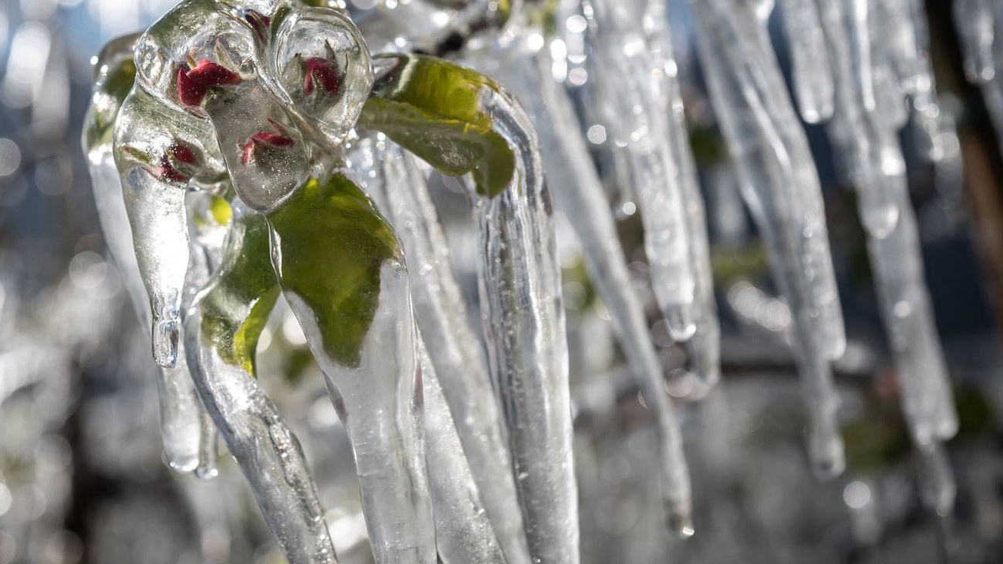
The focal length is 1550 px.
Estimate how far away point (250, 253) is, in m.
0.220
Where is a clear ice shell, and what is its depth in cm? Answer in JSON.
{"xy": [321, 68], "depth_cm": 20.9}
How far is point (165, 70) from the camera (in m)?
0.203
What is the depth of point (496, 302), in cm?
23.0
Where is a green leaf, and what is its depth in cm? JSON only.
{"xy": [334, 260], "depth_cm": 20.5}
